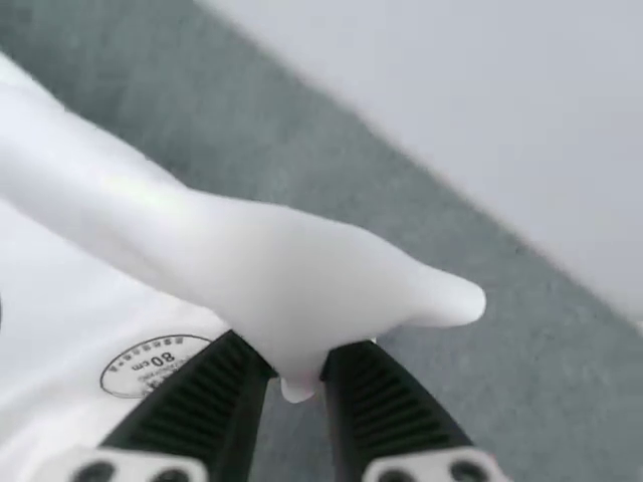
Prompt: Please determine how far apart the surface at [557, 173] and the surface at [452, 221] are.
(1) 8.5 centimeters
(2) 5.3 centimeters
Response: 1

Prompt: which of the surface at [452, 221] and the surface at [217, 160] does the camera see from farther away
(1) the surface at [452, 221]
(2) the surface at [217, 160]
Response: 1

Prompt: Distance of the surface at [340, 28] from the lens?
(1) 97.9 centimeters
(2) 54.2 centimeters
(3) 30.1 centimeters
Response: 3

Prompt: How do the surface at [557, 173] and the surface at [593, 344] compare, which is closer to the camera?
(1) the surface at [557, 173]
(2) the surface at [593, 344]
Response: 1

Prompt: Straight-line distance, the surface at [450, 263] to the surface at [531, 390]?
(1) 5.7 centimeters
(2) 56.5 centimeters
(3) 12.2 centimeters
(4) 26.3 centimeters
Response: 3

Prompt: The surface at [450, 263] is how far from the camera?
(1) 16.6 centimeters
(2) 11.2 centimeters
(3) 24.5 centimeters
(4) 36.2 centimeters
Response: 4

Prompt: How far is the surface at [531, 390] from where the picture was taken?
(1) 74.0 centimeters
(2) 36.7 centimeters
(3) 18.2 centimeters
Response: 2

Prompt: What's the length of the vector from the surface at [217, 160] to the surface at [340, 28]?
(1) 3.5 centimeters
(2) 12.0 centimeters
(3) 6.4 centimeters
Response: 2

